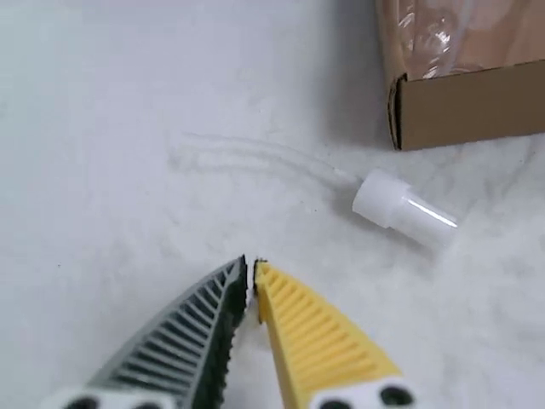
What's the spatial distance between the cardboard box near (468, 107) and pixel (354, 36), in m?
0.105 metres.
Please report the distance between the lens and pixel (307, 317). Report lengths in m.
0.104 metres.
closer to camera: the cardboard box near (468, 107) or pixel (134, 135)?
The cardboard box near (468, 107).
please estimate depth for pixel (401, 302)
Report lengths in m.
0.161 metres.
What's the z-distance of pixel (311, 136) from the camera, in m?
0.211 metres.
